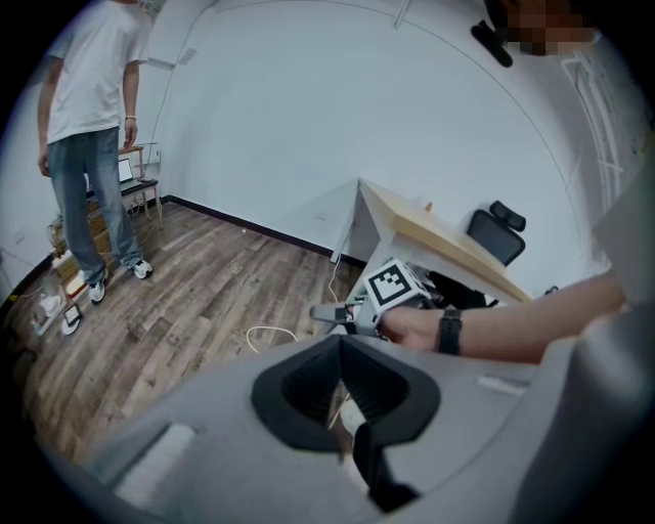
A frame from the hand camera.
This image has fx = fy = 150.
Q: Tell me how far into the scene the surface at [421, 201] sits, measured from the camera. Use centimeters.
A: 114
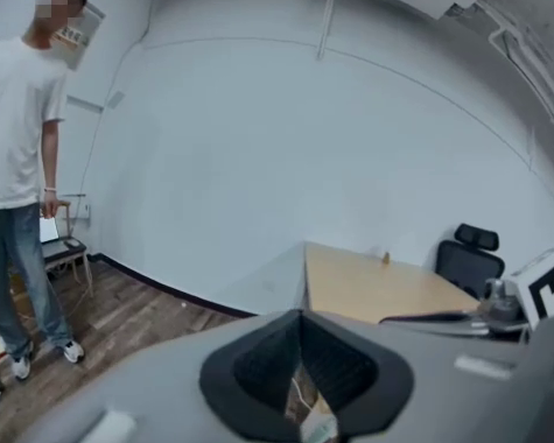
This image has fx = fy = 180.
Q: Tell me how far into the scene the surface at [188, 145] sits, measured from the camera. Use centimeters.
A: 120
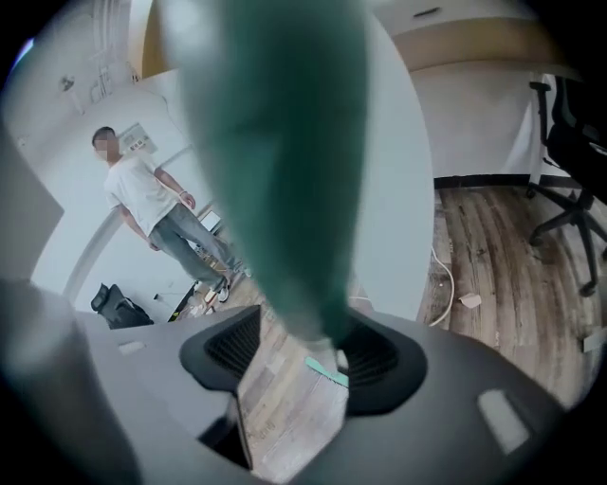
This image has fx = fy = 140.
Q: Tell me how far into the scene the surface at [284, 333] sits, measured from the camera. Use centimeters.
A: 68
